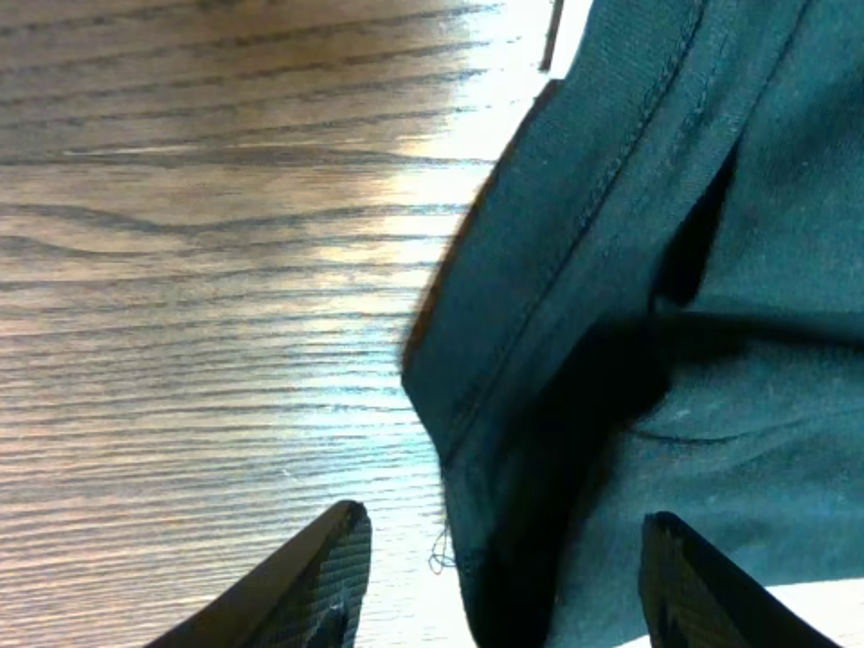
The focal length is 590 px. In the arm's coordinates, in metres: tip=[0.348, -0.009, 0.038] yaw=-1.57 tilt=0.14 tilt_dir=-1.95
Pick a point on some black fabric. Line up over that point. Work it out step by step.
Black fabric: pixel (762, 279)
Where the gripper would land: (481, 380)
Offset right in the picture ≈ 0.060 m
Offset up in the picture ≈ 0.024 m
Picture right, in the arm's axes = (cos(yaw), sin(yaw)) = (cos(-1.57), sin(-1.57)) = (0.001, -1.000)
Picture up, in the arm's axes = (-sin(yaw), cos(yaw)) = (1.000, 0.001)
Move = offset right × picture right + offset up × picture up = 0.060 × (0.001, -1.000) + 0.024 × (1.000, 0.001) = (0.024, -0.060) m
New position = tip + move = (0.348, -0.009) + (0.024, -0.060) = (0.372, -0.069) m
Length of the move = √(0.024² + (-0.060)²) = 0.065 m
Lined up to begin with (within 0.02 m)? 0.065 ≥ 0.02, so no
